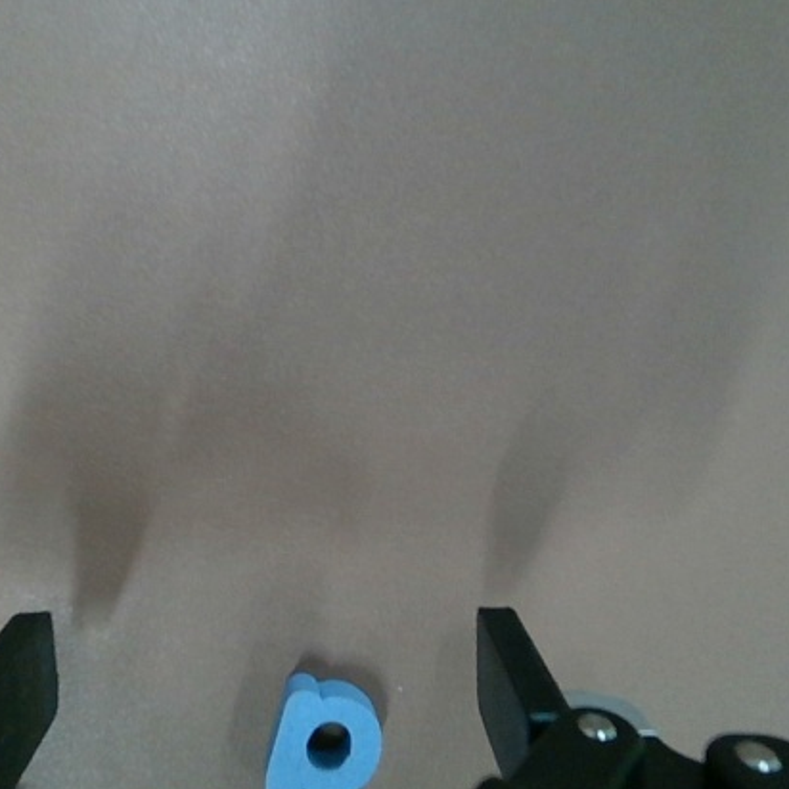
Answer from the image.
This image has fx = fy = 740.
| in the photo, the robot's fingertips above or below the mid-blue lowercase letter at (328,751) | Above |
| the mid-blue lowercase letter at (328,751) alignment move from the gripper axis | Right 0.6 in and down 1.3 in |
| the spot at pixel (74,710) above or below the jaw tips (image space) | Below |
